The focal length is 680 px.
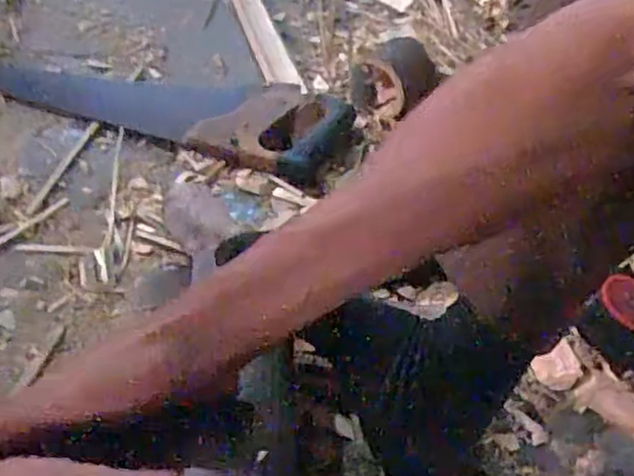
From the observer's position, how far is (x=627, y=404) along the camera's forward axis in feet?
1.831

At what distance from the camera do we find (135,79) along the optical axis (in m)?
0.783

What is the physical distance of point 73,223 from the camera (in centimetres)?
61.9

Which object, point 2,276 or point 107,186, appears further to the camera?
point 107,186

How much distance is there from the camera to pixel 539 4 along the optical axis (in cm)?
107.0

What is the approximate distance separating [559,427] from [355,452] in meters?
0.170

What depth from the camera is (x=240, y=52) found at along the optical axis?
934mm

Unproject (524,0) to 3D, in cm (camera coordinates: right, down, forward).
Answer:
(31.8, -36.4, 105.8)

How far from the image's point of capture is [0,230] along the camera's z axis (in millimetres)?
602

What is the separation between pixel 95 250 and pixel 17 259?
6.7 cm

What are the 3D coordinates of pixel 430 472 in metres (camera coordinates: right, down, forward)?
(0.082, 0.170, 0.488)

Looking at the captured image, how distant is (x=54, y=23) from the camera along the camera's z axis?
0.847 meters

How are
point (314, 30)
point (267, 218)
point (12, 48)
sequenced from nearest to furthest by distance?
1. point (267, 218)
2. point (12, 48)
3. point (314, 30)

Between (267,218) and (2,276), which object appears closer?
(2,276)

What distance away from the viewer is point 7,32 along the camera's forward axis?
0.824 meters

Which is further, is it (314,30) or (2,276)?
(314,30)

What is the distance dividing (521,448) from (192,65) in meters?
0.607

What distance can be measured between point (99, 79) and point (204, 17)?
10.29 inches

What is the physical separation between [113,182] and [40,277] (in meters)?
0.128

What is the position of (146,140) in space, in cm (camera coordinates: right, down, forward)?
(-17.7, -10.1, 69.8)

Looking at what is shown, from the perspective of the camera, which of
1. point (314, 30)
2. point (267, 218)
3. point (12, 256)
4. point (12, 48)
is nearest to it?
point (12, 256)

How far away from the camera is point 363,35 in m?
0.894

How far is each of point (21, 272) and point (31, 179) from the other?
0.113 metres
